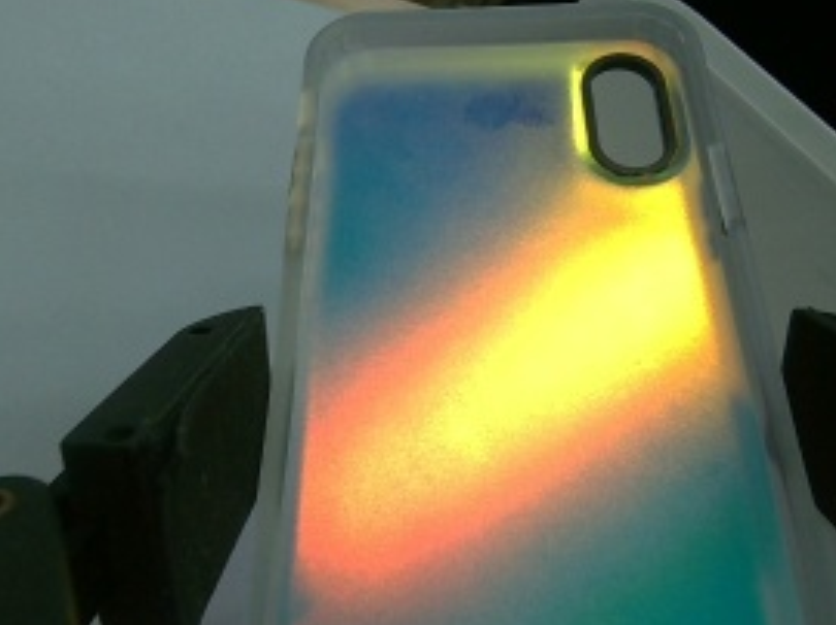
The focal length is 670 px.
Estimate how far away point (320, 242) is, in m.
0.10
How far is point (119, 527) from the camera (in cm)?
6.7
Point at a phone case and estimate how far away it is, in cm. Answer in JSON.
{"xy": [524, 549], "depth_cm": 7.6}
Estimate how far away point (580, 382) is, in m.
0.09
